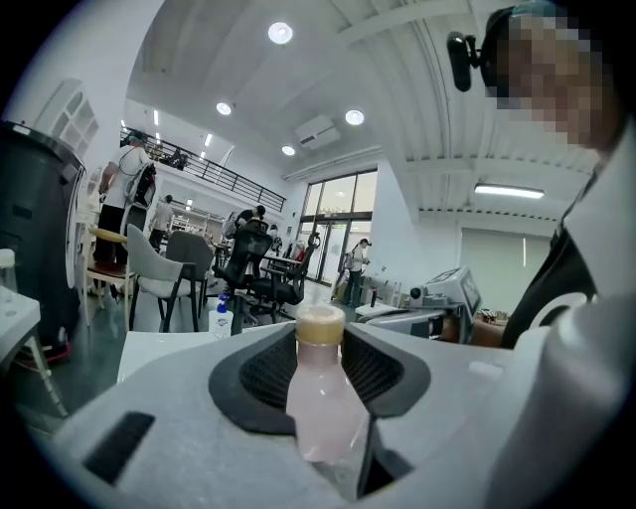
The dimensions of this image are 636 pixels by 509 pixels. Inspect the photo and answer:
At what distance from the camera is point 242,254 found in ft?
5.230

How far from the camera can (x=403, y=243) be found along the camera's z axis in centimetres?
363.2

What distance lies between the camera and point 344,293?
3811 millimetres

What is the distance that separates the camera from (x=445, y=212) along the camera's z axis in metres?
3.066

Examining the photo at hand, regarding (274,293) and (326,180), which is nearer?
(274,293)

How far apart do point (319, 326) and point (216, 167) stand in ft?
23.424

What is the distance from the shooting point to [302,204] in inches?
267.57

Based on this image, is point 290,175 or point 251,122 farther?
point 290,175

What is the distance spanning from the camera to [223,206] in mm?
5295

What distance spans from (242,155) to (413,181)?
21.370ft

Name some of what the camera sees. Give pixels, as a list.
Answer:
- bottle [320, 399]

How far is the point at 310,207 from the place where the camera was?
21.892ft

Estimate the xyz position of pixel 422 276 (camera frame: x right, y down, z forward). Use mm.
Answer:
(2546, 613, 3201)

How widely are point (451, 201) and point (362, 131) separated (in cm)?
358.5

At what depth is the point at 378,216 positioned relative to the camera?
13.816 feet

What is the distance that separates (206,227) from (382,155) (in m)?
6.823

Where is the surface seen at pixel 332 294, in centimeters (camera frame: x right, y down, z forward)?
(40.1, 122.8, 416.7)

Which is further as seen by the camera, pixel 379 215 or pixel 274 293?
pixel 379 215
